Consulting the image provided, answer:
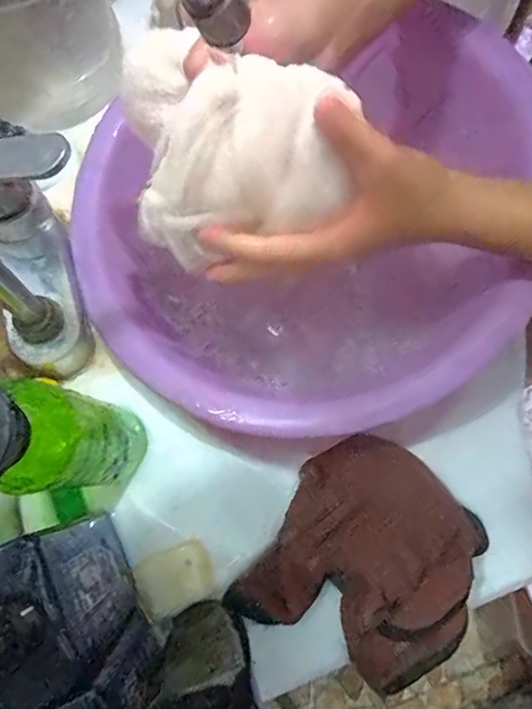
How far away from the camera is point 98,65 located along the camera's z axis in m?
0.408

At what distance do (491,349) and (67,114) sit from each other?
1.268 ft

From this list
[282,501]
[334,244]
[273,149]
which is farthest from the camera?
[282,501]

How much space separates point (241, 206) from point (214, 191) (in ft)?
0.055

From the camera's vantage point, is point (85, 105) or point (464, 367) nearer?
point (464, 367)

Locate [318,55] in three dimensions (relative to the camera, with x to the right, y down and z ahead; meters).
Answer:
(0.031, -0.179, 0.292)

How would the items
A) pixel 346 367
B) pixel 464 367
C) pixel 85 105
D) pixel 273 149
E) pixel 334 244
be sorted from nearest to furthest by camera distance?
pixel 273 149 < pixel 334 244 < pixel 464 367 < pixel 346 367 < pixel 85 105

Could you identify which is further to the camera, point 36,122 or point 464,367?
point 36,122

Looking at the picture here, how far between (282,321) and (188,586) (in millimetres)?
207

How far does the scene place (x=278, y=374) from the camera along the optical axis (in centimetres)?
38.5

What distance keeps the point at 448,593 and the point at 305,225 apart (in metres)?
0.233

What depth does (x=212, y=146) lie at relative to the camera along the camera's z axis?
0.850 feet

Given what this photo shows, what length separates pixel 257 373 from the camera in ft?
1.267

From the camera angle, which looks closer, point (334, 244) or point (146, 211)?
point (334, 244)

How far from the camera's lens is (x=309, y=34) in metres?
0.285

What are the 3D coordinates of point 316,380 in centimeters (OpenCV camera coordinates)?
(3.9, 2.0, 37.7)

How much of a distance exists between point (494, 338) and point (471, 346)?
1.5 cm

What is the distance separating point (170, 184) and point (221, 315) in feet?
0.446

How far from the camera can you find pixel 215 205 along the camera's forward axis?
10.68 inches

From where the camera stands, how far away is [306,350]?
1.282ft

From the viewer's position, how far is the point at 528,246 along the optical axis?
0.279 m

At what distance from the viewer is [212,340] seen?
39.4 centimetres

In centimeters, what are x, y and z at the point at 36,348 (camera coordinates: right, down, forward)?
(-15.1, -0.4, 32.2)
